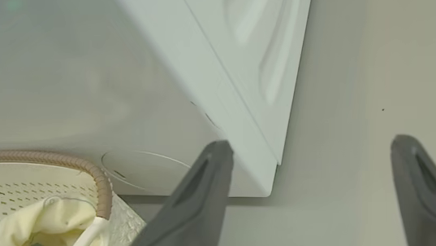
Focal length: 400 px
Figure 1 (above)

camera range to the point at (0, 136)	435 millimeters
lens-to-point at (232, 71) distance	359 millimeters
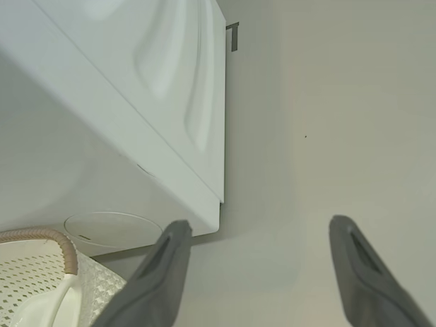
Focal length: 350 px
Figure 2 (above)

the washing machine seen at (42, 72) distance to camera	243 millimeters
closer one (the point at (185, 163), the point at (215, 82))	The point at (185, 163)
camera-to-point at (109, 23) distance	317 millimeters
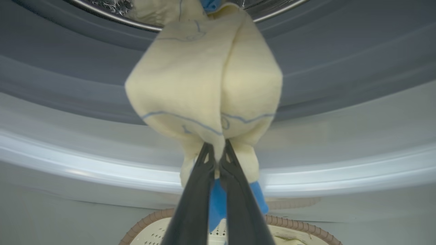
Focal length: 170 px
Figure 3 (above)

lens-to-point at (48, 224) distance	306 millimeters
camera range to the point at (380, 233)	341 millimeters
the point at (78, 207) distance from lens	326 millimeters
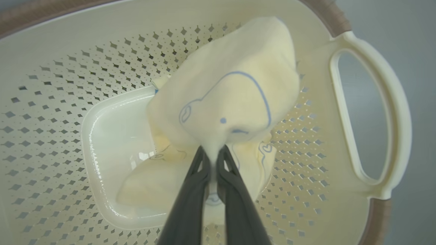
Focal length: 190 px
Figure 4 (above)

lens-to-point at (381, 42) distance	343 millimeters
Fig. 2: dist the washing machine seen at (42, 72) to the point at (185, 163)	172 millimeters
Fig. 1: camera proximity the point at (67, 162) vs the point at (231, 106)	The point at (231, 106)
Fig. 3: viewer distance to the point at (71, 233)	302 millimeters
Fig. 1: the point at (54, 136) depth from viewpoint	413 millimeters
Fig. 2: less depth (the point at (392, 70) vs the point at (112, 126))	The point at (112, 126)
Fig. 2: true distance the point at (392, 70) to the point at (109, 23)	362 millimeters
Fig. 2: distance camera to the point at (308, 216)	412 millimeters
